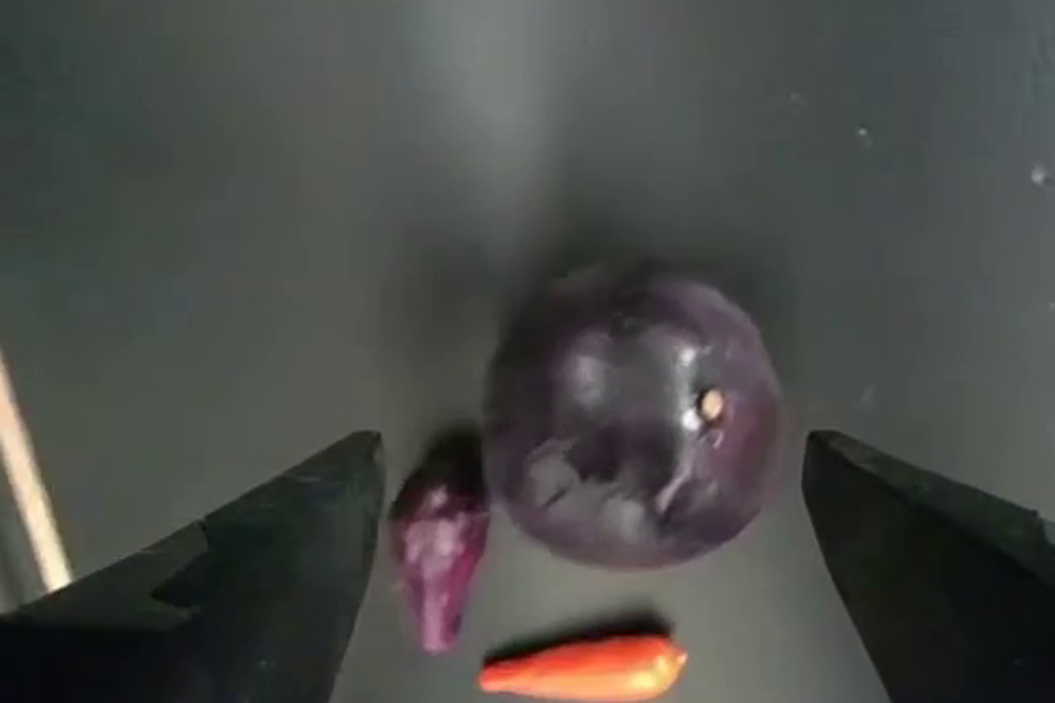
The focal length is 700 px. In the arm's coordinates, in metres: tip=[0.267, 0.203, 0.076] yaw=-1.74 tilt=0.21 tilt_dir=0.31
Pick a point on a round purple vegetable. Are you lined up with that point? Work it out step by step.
Round purple vegetable: at (634, 415)
Where the gripper would land: (613, 425)
Offset right in the image ≈ 0.004 m
Offset up in the image ≈ 0.002 m
Image right, in the arm's axes = (cos(yaw), sin(yaw)) = (cos(-1.74), sin(-1.74)) = (-0.168, -0.986)
Image up, in the arm's axes = (-sin(yaw), cos(yaw)) = (0.986, -0.168)
Move = offset right × image right + offset up × image up = 0.004 × (-0.168, -0.986) + 0.002 × (0.986, -0.168) = (0.001, -0.004) m
Target = tip + move = (0.267, 0.203) + (0.001, -0.004) = (0.268, 0.199) m
Length of the move = √(0.001² + (-0.004)²) = 0.004 m
Lined up (within 0.02 m)? 0.004 < 0.02, so yes
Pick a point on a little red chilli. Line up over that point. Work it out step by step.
Little red chilli: at (585, 667)
Where the gripper would land: (613, 425)
Offset right in the image ≈ -0.006 m
Offset up in the image ≈ -0.081 m
Image right, in the arm's axes = (cos(yaw), sin(yaw)) = (cos(-1.74), sin(-1.74)) = (-0.168, -0.986)
Image up, in the arm's axes = (-sin(yaw), cos(yaw)) = (0.986, -0.168)
Move = offset right × image right + offset up × image up = -0.006 × (-0.168, -0.986) + (-0.081) × (0.986, -0.168) = (-0.079, 0.020) m
Target = tip + move = (0.267, 0.203) + (-0.079, 0.020) = (0.188, 0.223) m
Length of the move = √((-0.079)² + 0.020²) = 0.081 m
Lined up to begin with (within 0.02 m)? 0.081 ≥ 0.02, so no
